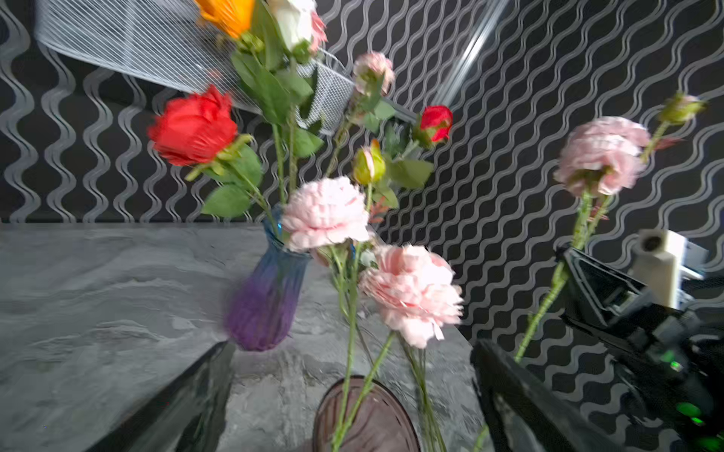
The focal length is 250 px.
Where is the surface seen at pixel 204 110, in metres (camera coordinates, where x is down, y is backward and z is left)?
(-0.087, -0.226, 0.137)

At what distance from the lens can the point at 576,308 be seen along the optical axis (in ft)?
0.96

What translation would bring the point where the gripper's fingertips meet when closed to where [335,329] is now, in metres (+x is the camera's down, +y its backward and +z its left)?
(0.179, -0.438, 0.046)

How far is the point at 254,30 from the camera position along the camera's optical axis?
0.915 ft

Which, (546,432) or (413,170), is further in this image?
(413,170)

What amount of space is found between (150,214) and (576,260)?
0.74m

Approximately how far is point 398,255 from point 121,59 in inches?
14.62

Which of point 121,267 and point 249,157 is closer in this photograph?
point 249,157

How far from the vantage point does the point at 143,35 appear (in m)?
0.30

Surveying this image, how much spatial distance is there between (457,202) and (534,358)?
1.384 ft

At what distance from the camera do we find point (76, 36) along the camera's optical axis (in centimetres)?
26.3

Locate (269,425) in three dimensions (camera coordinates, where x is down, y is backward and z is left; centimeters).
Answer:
(27.9, -35.5, 12.4)

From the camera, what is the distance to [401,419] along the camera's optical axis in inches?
8.95

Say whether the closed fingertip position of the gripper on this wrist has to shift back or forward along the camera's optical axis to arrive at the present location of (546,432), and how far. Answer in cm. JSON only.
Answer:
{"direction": "back", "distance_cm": 3.2}

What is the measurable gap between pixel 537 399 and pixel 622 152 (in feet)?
1.03

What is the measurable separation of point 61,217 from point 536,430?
0.71 m

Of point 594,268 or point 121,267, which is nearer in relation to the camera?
point 594,268

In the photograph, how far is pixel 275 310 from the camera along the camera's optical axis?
0.40 m

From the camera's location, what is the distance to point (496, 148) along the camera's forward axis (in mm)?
698

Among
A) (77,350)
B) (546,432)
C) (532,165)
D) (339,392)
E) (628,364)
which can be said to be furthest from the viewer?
(532,165)

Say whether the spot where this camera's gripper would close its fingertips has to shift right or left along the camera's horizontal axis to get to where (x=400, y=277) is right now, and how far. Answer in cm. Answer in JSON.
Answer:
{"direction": "right", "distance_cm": 3.1}

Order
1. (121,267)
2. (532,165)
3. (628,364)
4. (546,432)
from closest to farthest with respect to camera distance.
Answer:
(546,432) < (628,364) < (121,267) < (532,165)

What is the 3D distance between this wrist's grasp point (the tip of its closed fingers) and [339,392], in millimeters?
163

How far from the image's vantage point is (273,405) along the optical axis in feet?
1.23

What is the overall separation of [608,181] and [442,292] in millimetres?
245

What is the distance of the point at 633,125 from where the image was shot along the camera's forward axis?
0.28 meters

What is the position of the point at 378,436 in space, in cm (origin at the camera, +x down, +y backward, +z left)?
(18.5, -22.3, -1.9)
